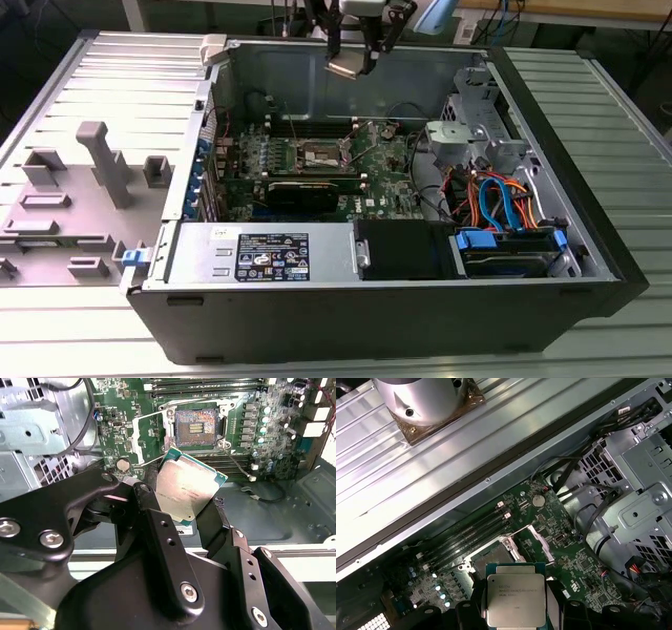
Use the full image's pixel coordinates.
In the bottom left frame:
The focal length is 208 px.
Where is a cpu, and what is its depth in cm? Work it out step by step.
Pixel: (188, 490)
Edge pixels: (157, 474), (208, 502)
Span in pixels = √((208 - 157)² + (502 - 474)²) = 58 px
True span ≈ 4.2 cm
Distance = focal length × true span / span in pixels = 208 × 4.2 / 58 = 15.1 cm
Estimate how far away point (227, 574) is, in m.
0.090
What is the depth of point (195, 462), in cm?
13.7
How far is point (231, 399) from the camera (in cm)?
27.0
